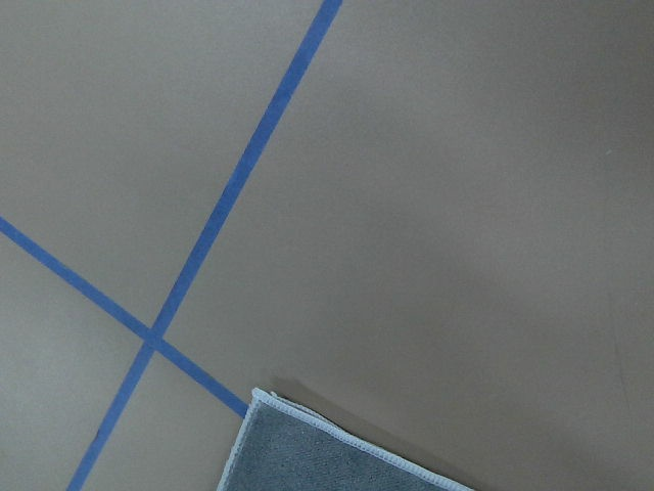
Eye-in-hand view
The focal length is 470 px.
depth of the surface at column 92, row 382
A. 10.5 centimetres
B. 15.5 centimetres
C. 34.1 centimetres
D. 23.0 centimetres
C. 34.1 centimetres
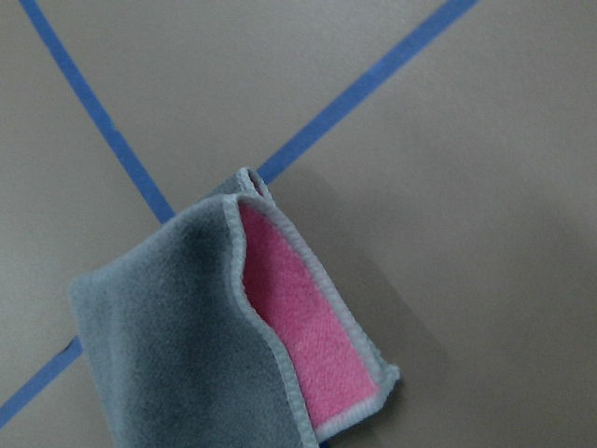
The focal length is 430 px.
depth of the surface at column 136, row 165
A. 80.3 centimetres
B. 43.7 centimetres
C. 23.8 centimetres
C. 23.8 centimetres
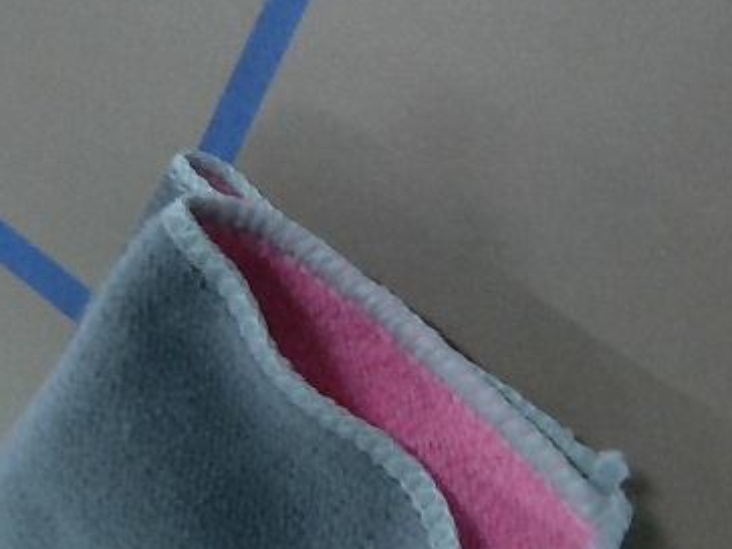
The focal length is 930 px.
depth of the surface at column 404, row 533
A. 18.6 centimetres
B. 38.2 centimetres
A. 18.6 centimetres
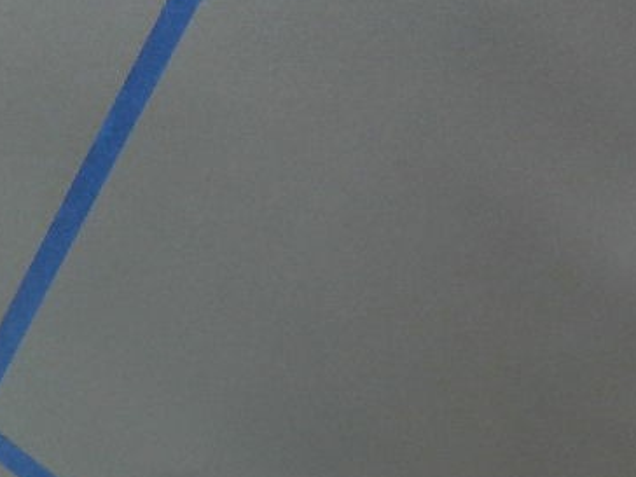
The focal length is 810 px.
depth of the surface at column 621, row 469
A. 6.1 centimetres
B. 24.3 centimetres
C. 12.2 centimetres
B. 24.3 centimetres
